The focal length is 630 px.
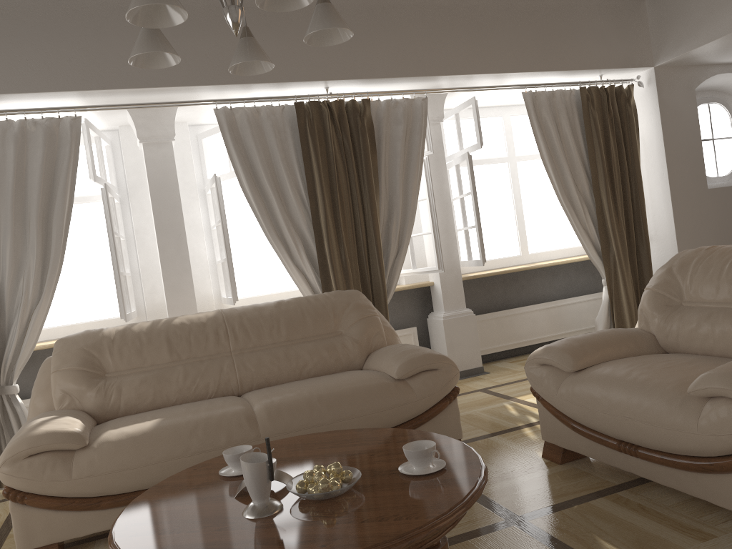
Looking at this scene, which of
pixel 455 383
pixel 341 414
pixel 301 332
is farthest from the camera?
pixel 301 332

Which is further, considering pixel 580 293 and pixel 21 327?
pixel 580 293

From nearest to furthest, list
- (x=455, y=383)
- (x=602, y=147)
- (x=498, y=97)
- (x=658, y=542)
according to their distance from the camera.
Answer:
(x=658, y=542) < (x=455, y=383) < (x=602, y=147) < (x=498, y=97)

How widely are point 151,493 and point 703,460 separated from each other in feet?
6.10

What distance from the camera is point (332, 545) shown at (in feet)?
5.05

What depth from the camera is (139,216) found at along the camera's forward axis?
186 inches

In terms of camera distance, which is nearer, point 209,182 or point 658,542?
point 658,542

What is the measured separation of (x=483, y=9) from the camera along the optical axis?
4.71 metres

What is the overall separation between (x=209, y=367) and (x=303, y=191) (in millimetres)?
1544

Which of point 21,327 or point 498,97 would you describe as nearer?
point 21,327

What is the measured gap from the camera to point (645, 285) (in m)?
5.27

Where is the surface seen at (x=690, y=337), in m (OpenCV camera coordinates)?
(1.40, 0.27, 2.74)

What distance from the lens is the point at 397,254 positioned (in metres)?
4.69

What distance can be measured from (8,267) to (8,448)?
5.17ft

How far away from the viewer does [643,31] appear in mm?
5210

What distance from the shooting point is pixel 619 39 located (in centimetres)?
513

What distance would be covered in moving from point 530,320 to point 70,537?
4141mm

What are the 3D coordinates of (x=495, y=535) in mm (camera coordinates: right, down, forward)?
(474, 954, 2316)

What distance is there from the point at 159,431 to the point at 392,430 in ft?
3.47

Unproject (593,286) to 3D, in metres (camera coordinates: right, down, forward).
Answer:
(2.18, 0.11, 6.08)

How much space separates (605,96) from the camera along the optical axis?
5.15m

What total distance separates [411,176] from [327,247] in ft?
2.91

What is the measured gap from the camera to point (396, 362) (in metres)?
3.24
